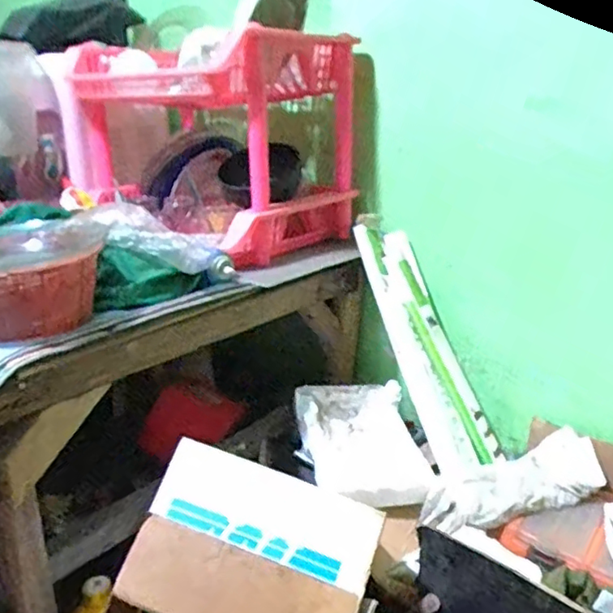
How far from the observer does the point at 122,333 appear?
0.738m

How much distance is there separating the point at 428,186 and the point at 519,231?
6.84 inches

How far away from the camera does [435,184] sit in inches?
40.62

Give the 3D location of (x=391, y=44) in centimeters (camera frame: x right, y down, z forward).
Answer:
(14.0, -43.3, 97.5)

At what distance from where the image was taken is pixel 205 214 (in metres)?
1.006

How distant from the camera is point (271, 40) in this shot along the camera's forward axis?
0.860 m

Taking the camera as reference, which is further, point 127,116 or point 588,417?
point 127,116

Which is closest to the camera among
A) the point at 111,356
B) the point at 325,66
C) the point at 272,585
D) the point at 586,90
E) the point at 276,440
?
the point at 272,585

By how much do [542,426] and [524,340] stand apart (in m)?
0.144

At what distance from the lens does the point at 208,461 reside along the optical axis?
0.728 metres

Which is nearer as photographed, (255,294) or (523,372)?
(255,294)

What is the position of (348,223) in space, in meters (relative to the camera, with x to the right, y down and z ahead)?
(0.077, -0.153, 1.087)

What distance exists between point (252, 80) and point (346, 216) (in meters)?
0.327

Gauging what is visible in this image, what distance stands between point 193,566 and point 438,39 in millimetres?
840

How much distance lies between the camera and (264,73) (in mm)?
857

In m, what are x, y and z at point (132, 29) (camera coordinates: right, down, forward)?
(-0.354, -0.564, 1.204)

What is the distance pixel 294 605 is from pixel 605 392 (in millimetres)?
588

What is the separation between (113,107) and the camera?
1.099 m

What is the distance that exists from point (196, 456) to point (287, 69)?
64.1cm

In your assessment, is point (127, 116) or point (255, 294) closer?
point (255, 294)

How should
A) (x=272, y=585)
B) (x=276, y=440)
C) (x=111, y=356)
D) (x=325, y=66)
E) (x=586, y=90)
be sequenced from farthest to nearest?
(x=276, y=440), (x=325, y=66), (x=586, y=90), (x=111, y=356), (x=272, y=585)

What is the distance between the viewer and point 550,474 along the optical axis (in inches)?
36.92

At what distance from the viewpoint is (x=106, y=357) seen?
725 mm
